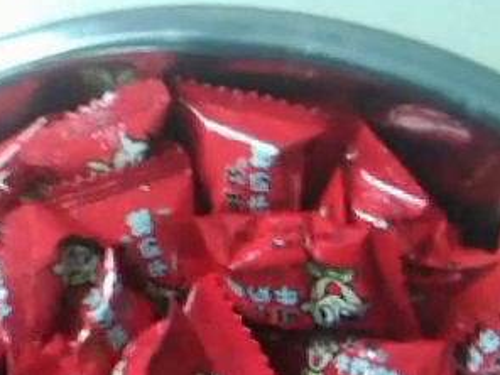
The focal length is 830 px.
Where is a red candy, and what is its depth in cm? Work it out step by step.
Position in the image: (254, 139)
Opposite edges: (233, 211), (255, 93)
Size in pixels = sqrt((255 - 233)^2 + (211 - 93)^2) = 120 px
Real size: about 2.2 cm
Depth = focal length * real size / size in pixels = 830 * 2.2 / 120 = 15.2 cm
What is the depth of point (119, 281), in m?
0.16
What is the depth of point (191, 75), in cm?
15.6
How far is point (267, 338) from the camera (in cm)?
15.8
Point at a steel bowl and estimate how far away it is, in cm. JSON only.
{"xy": [445, 110], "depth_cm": 13.7}
